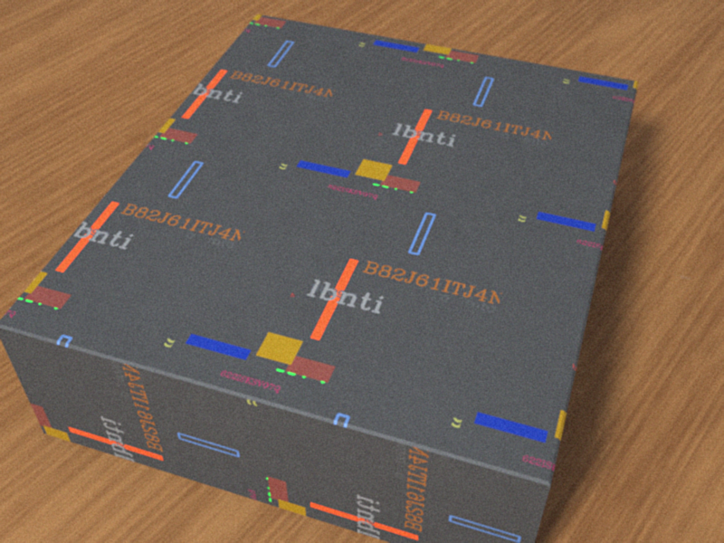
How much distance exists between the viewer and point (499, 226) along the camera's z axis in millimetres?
296

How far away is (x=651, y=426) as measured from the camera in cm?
31.0

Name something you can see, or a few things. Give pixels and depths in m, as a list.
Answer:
- box [341,283]: 0.278 m

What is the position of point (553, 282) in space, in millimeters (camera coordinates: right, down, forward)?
(61, 4, 278)

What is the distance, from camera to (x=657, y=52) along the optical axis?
482 mm

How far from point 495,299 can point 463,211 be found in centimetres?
4.2

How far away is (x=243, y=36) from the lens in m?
0.383

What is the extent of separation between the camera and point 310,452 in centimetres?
25.6

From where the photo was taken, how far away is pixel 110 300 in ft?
0.896

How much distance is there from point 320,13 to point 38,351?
0.311 metres

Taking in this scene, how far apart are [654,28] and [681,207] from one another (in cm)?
15.6

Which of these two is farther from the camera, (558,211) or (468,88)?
(468,88)

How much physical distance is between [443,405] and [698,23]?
1.174 ft

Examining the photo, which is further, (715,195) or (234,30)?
(234,30)

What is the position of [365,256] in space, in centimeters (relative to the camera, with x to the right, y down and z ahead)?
(0.1, -0.5, 28.7)

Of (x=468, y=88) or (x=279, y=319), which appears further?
(x=468, y=88)

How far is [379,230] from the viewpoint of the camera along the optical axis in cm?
29.5

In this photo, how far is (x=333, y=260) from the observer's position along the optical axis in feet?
0.937
